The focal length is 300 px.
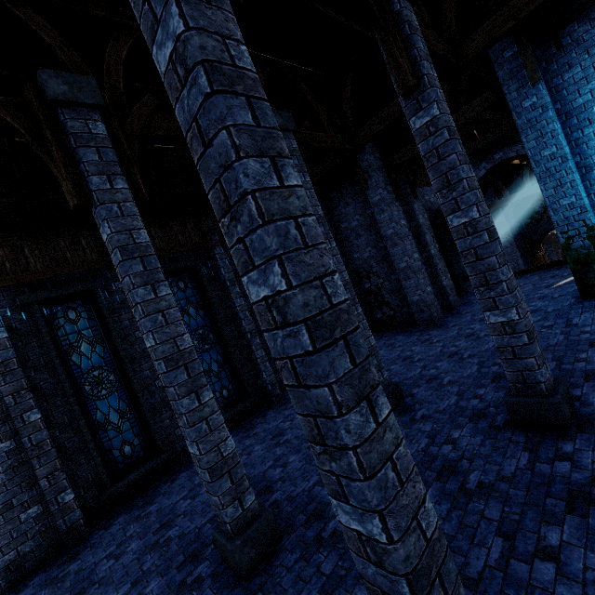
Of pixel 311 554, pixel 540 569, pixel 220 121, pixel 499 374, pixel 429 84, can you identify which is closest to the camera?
pixel 220 121

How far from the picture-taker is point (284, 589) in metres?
3.65

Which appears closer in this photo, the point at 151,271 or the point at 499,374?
the point at 151,271

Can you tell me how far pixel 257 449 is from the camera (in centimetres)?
751

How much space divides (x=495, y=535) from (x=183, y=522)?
531cm

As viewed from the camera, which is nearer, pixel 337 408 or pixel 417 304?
pixel 337 408

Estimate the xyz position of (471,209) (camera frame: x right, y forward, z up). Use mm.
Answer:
(2600, 4438, 1310)

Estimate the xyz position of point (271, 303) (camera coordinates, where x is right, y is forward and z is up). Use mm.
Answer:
(-167, 1874, -38)

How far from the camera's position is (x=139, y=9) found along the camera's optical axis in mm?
1948

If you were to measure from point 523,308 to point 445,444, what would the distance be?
257 cm

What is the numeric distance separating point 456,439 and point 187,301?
8.22 meters

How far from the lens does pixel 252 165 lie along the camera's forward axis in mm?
1765

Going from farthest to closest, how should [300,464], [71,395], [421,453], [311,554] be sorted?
[71,395] → [300,464] → [421,453] → [311,554]

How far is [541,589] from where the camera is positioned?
271 centimetres

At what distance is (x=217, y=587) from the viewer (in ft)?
13.3

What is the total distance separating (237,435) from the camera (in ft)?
29.1

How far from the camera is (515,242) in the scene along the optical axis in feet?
77.7

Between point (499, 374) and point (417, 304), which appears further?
point (417, 304)

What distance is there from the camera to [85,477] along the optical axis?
7.06 metres

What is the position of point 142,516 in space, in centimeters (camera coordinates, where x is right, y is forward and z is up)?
(-340, 653, -481)

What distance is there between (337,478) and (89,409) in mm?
8116

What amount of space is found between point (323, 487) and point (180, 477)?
4453 mm

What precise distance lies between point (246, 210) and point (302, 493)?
529cm
